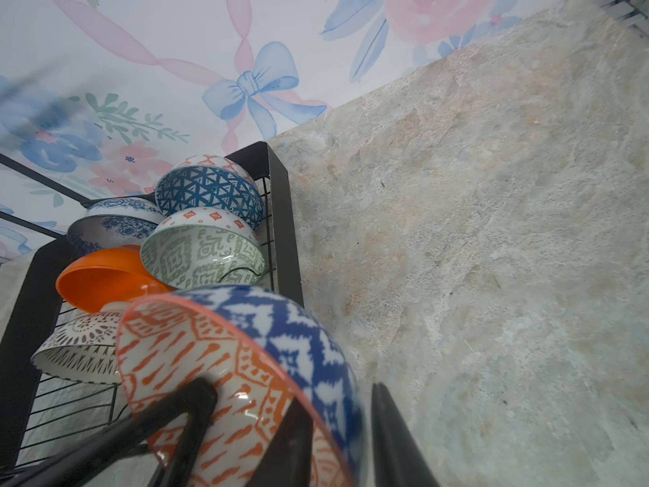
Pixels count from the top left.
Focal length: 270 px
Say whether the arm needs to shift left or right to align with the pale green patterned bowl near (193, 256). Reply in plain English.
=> Left!
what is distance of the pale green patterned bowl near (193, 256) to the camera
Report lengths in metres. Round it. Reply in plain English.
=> Estimated at 0.33 meters.
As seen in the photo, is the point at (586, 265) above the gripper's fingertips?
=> Yes.
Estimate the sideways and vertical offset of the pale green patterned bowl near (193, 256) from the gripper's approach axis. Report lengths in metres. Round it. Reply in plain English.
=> You'd move 0.17 meters left and 0.07 meters down.
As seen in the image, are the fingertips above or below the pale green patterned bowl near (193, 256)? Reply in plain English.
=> The fingertips appear below the pale green patterned bowl near (193, 256) in the image.
